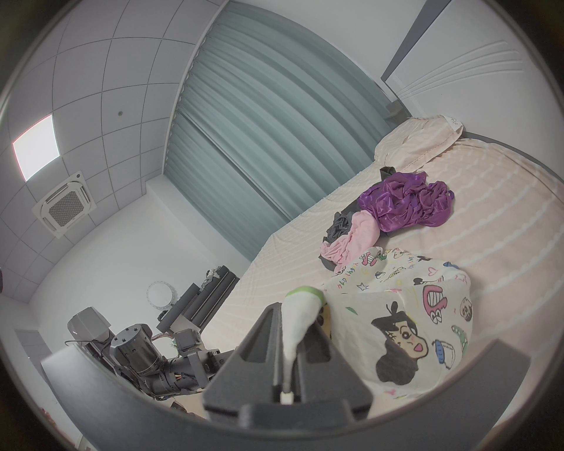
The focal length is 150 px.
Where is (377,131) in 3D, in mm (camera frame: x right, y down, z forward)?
(946, -928, 1199)

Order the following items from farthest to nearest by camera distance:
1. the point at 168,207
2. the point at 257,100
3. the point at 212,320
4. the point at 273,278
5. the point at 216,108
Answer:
the point at 168,207 > the point at 216,108 > the point at 257,100 > the point at 212,320 > the point at 273,278

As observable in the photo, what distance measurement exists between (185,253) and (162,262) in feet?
1.631

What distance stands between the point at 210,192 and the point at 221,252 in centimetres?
120.8

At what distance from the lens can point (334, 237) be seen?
2.005 feet

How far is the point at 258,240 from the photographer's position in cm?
265.7

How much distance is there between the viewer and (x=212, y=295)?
2.439m

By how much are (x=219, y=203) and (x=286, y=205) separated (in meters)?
1.275

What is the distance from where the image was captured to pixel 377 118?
112.5 cm

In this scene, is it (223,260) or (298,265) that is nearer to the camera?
(298,265)

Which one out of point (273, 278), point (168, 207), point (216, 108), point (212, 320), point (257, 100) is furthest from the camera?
point (168, 207)

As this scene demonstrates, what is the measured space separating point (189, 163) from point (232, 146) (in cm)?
106.8

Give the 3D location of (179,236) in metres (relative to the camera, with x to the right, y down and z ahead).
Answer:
(-2.122, 0.226, 2.806)

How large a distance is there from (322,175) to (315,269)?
125.3 cm

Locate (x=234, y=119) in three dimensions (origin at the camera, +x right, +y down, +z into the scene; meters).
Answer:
(-0.575, -1.299, 1.576)

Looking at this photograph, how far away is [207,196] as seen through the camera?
8.437 feet

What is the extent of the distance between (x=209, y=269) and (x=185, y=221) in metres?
1.089

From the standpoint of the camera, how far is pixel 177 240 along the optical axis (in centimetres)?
274.1

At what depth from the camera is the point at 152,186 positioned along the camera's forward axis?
8.251 feet

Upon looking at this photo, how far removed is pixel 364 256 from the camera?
0.310 metres

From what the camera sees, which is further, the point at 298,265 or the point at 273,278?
the point at 273,278

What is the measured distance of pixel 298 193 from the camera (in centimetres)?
185.5

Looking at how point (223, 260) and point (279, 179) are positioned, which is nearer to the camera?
point (279, 179)
